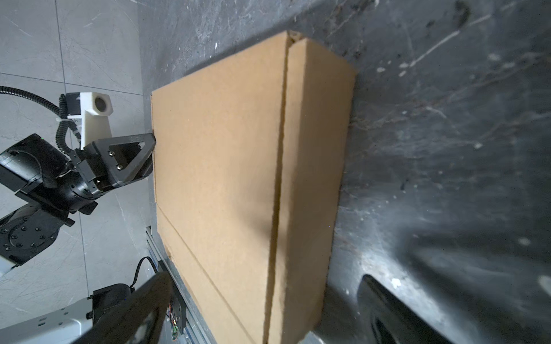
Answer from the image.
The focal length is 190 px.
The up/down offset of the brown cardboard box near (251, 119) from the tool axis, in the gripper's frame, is 0.06 m up.
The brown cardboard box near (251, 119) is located 0.08 m from the end effector's fingertips.
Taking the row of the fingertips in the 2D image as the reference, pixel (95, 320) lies below it.
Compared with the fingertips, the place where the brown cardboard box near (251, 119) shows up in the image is higher.
